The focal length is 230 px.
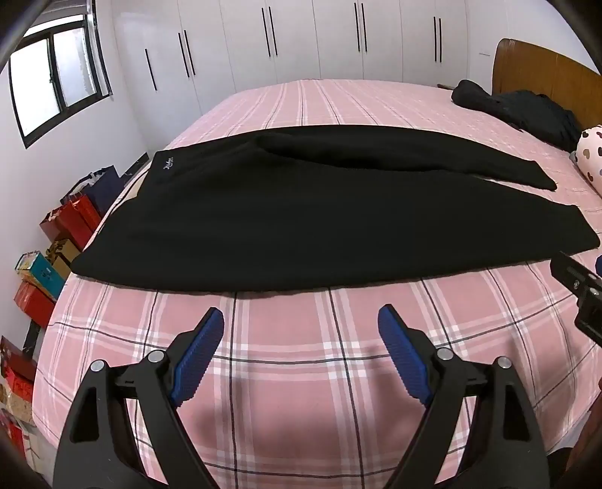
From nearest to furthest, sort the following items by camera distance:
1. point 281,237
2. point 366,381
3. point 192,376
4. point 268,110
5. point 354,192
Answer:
1. point 192,376
2. point 366,381
3. point 281,237
4. point 354,192
5. point 268,110

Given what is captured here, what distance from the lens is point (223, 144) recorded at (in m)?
0.379

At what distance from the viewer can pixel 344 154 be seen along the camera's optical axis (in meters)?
0.295

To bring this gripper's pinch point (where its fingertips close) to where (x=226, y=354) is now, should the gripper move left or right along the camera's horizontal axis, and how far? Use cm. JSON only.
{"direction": "left", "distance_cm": 5.4}

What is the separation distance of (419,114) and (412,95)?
34.7cm

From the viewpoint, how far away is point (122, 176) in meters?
1.722

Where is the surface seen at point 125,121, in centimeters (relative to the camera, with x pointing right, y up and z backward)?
(-172.4, 122.0, -158.1)

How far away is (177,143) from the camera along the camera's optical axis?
518 millimetres

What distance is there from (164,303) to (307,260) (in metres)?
0.142

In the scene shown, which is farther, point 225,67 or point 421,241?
point 225,67

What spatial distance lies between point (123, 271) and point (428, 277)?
1.020 ft

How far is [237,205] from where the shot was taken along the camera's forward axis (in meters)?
0.254

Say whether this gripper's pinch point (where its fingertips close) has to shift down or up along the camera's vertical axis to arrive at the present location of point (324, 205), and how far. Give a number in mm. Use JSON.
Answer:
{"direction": "up", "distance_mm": 76}

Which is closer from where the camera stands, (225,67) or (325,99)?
(325,99)

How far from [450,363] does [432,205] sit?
210 mm

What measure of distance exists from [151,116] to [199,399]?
8.468 feet

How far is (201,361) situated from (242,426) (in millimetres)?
76

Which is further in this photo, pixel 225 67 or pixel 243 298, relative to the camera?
pixel 225 67

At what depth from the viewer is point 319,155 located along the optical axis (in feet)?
0.979

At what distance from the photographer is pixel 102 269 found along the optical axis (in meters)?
0.212

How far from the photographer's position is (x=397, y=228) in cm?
21.1

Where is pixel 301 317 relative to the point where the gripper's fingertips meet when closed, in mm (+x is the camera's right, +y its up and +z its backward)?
(2, -20, -42)

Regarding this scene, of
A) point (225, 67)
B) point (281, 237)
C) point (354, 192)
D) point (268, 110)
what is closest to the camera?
point (281, 237)

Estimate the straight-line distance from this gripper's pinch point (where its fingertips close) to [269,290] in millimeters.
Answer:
62

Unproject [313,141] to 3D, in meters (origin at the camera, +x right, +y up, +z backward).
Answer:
(0.019, 0.142, -0.301)

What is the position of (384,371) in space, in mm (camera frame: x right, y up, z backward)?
(58, -87, -135)

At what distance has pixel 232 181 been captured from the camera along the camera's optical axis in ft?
0.922
